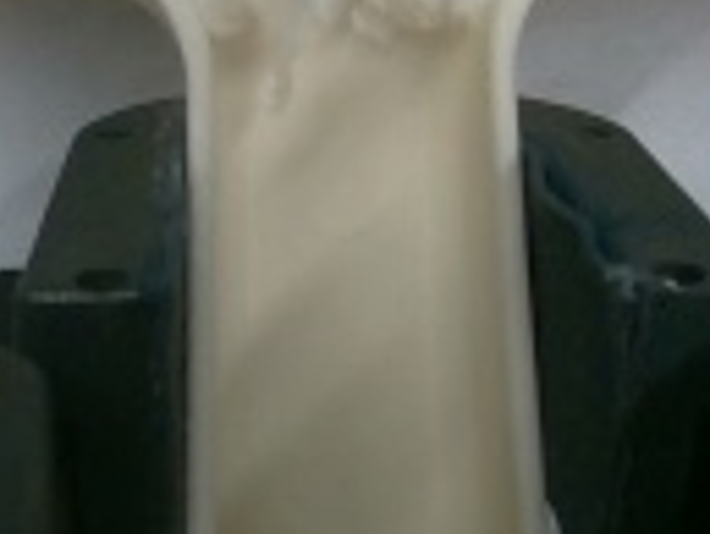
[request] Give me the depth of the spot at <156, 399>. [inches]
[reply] The spot at <156, 399> sits about 2.6 inches away.
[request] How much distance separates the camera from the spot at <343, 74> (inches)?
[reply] Roughly 3.9 inches from the viewpoint.
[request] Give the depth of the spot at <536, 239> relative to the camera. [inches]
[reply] Depth: 3.3 inches.
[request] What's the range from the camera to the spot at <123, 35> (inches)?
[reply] Looks like 4.4 inches.
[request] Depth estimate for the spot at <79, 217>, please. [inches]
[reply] I'd say 2.9 inches.
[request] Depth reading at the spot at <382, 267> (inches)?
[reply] Depth: 3.8 inches.
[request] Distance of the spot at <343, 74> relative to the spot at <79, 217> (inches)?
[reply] Estimated: 1.3 inches.
